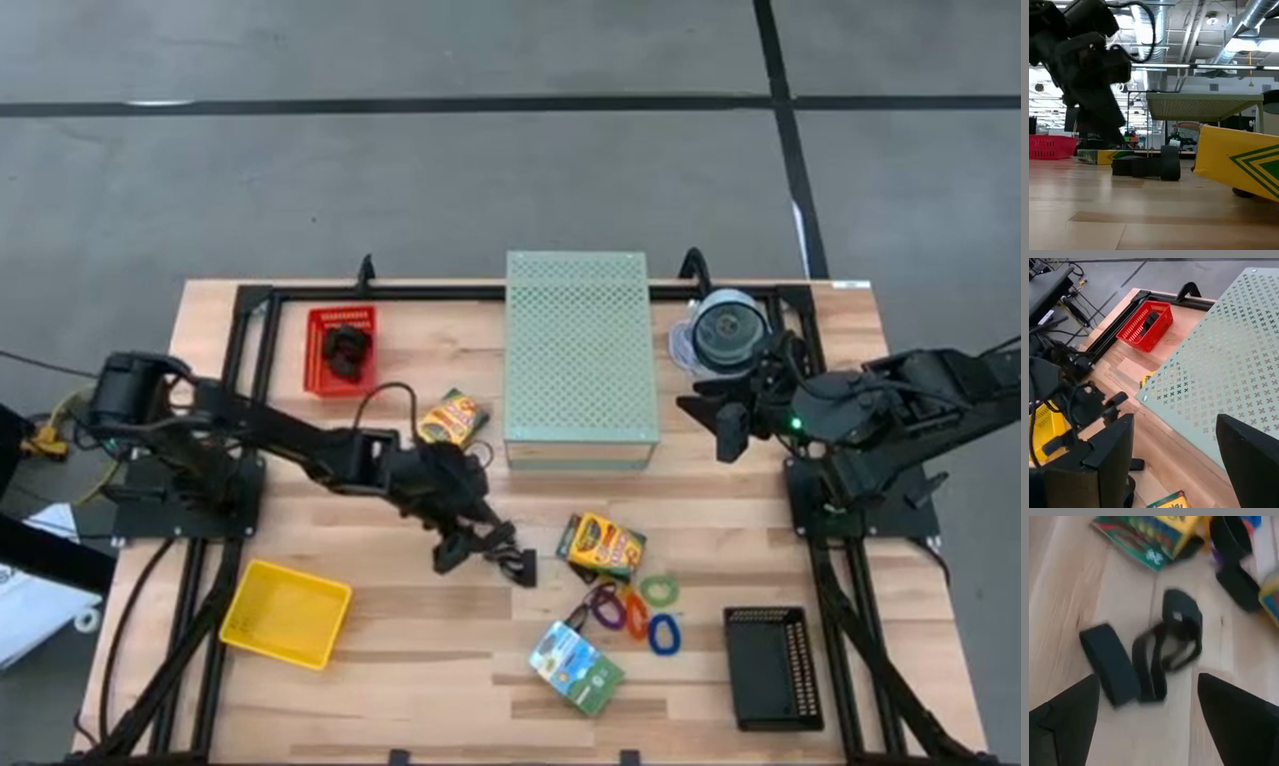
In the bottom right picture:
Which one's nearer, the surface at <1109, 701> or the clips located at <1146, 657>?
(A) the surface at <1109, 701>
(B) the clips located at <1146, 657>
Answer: A
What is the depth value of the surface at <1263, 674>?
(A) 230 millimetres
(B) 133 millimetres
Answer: A
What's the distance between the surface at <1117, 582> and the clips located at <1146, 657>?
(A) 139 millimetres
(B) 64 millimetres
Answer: B
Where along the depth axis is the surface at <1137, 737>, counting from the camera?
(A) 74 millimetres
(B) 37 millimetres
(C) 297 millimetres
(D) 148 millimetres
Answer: D
